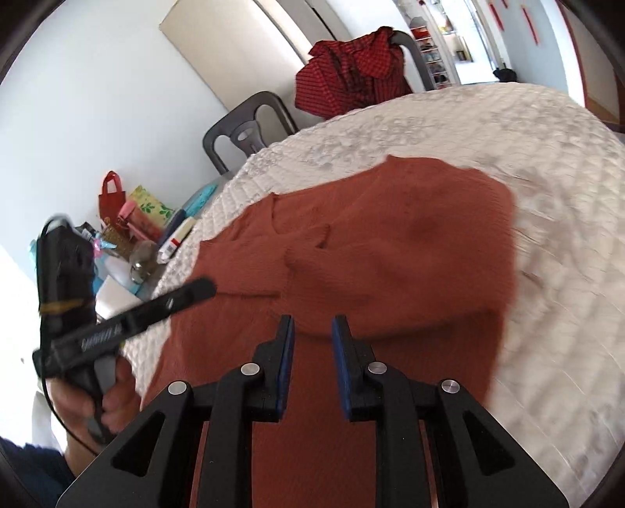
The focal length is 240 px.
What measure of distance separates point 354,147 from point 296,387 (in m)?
0.347

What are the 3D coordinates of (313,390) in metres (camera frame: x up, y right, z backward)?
(-0.082, 0.002, -0.139)

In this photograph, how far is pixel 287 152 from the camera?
1.684ft

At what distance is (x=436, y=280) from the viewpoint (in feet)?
0.441

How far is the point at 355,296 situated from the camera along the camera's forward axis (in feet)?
0.543

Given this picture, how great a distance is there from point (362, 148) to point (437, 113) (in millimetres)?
151

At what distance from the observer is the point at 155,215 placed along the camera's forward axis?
0.789 m

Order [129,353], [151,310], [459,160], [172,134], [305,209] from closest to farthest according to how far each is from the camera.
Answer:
[151,310] → [459,160] → [305,209] → [129,353] → [172,134]

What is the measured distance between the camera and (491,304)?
10.7cm

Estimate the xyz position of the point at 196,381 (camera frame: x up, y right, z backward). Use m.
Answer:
(-0.114, -0.110, -0.193)

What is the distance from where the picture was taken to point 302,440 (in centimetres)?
11.9

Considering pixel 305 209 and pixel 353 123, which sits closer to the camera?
pixel 305 209

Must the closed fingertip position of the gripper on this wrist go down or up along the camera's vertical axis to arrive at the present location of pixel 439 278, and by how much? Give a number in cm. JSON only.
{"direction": "up", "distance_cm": 2.6}

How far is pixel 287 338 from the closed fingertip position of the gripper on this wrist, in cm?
3.6

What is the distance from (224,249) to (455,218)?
0.285m

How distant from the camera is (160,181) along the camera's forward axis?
33.87 inches

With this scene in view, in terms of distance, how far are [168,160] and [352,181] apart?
995 mm

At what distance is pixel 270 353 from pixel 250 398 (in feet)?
0.075

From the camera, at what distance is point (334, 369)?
0.141 m

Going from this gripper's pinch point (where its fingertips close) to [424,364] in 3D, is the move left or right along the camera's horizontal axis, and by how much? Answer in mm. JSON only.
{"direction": "right", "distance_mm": 64}

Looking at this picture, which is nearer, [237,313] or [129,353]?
[237,313]

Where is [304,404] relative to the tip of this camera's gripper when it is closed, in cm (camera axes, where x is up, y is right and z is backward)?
(-5.4, -0.5, -0.6)

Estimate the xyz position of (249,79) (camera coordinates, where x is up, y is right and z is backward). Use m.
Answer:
(0.937, -0.316, -0.945)

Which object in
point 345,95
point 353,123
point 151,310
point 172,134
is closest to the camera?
point 151,310

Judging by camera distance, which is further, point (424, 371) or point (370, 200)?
point (370, 200)

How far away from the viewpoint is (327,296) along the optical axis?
7.05 inches

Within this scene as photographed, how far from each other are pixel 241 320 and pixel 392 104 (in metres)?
0.494
